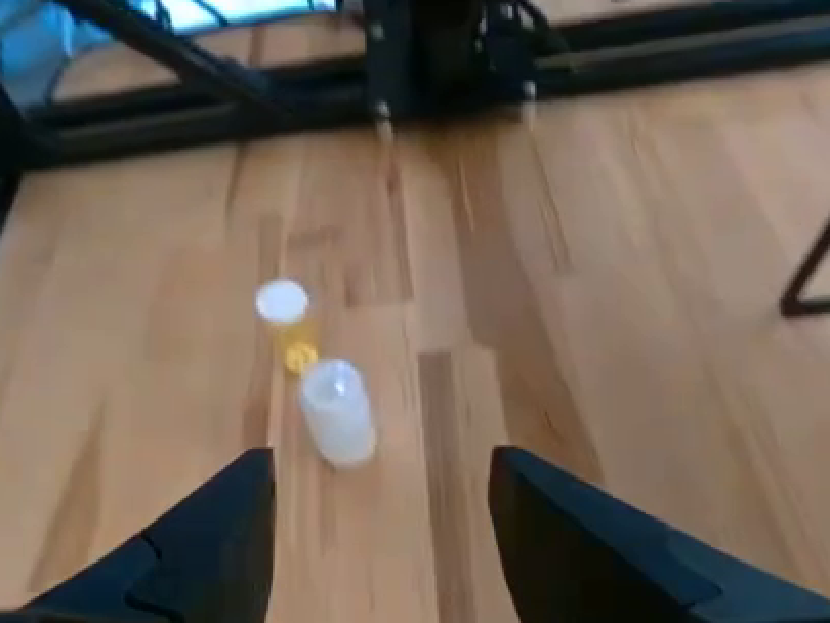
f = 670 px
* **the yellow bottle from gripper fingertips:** 25.4 cm
